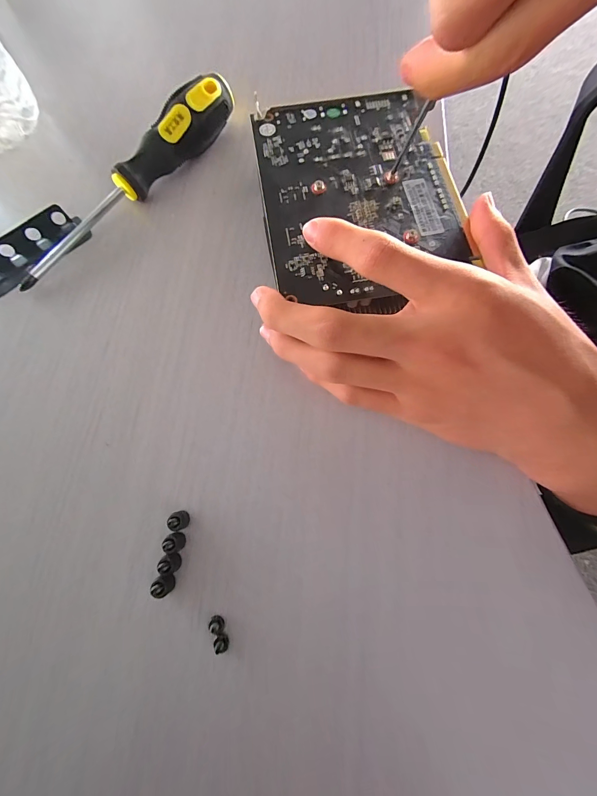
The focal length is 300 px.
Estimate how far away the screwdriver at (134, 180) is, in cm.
20.6
